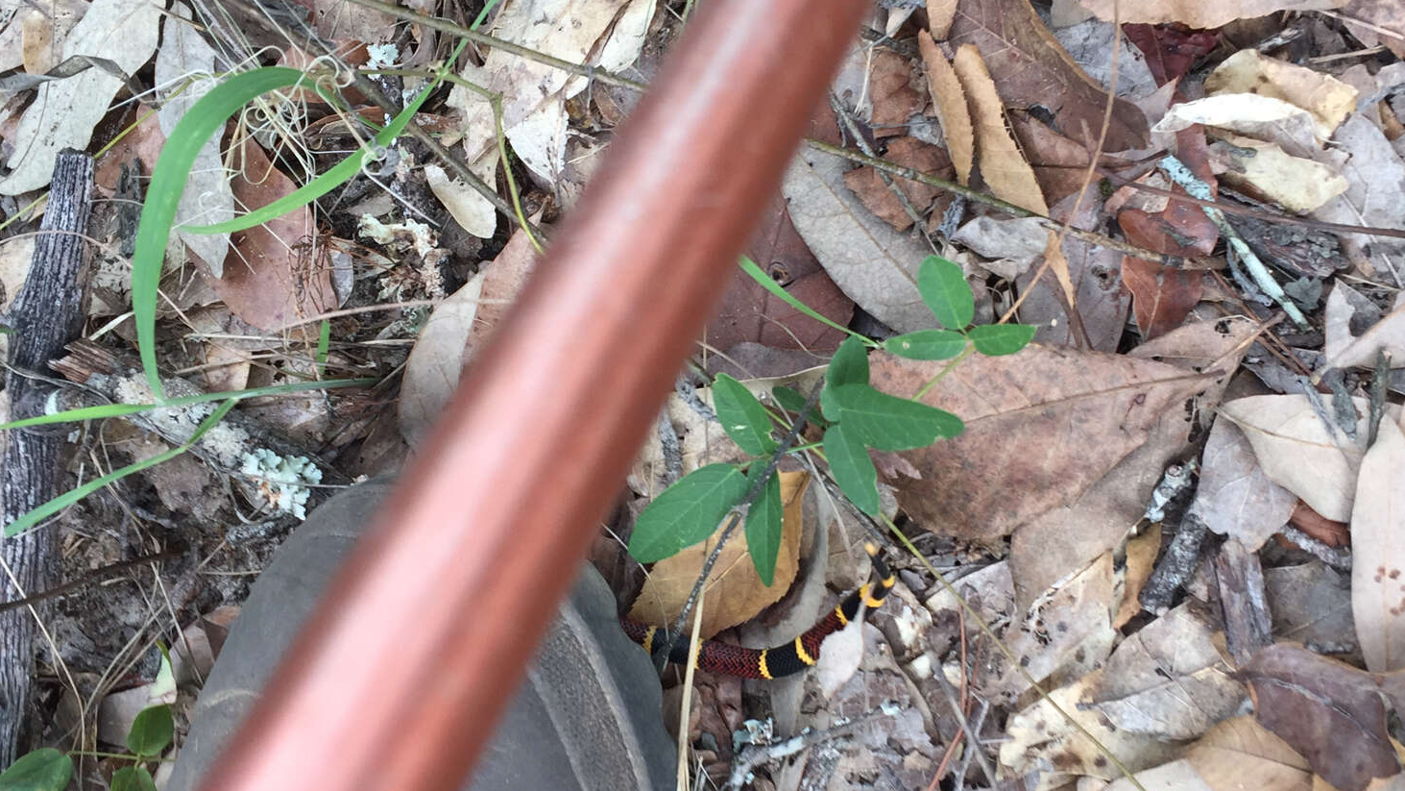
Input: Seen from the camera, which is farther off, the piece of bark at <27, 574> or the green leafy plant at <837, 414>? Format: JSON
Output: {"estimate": "piece of bark"}
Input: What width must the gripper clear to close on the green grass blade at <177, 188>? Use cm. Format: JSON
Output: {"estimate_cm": 0.7}
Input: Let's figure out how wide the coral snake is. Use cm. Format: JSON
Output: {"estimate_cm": 0.7}
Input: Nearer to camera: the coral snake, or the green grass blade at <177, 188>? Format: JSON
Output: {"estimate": "green grass blade"}
